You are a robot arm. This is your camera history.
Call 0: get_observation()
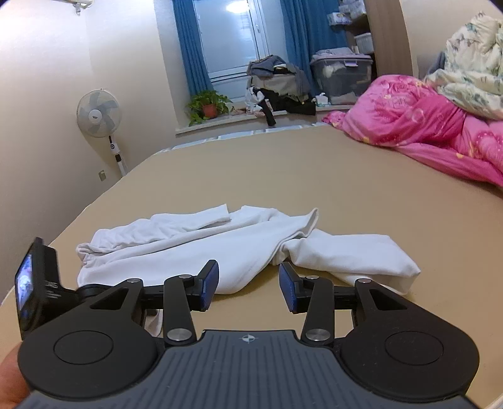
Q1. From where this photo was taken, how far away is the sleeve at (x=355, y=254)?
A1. The sleeve at (x=355, y=254) sits about 33.8 cm away.

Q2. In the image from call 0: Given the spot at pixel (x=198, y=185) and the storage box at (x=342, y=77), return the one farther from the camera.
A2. The storage box at (x=342, y=77), it's more distant.

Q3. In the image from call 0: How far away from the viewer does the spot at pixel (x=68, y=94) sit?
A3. The depth is 151.0 cm.

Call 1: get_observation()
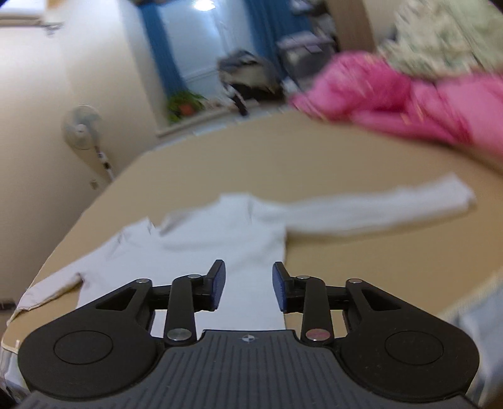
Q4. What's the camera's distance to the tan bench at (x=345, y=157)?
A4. Its depth is about 72.6 cm.

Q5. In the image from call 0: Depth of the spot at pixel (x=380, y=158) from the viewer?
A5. 82.4 cm or so.

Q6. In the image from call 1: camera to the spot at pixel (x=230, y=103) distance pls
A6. Close to 213.7 cm.

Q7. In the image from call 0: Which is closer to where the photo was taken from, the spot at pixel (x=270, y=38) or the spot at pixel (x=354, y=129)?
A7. The spot at pixel (x=354, y=129) is closest.

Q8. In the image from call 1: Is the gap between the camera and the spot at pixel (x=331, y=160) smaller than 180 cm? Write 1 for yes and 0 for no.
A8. 1

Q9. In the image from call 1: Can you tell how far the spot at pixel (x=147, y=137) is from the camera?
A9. I'd say 222.7 cm.

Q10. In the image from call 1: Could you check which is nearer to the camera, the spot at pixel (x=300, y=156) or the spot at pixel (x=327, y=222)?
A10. The spot at pixel (x=327, y=222) is nearer.

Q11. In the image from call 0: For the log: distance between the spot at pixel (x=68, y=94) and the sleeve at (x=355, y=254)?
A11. It comes to 249.3 cm.

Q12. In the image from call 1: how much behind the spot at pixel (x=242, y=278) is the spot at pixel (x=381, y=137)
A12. 39.9 cm behind.

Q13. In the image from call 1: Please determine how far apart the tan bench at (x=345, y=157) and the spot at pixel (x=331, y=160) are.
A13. That's roughly 4.9 cm.

